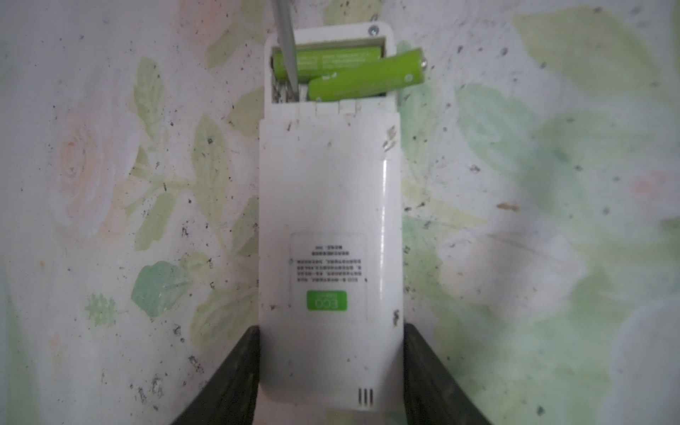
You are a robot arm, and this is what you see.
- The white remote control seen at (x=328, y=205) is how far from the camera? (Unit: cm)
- I'd say 9 cm.
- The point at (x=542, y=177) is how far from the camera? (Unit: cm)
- I'd say 8 cm.
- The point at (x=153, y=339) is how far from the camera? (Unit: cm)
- I'd say 15 cm.
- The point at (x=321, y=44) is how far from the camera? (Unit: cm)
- I'd say 9 cm.
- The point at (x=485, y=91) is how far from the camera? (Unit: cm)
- I'd say 9 cm.
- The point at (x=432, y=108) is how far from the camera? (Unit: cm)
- I'd say 10 cm.
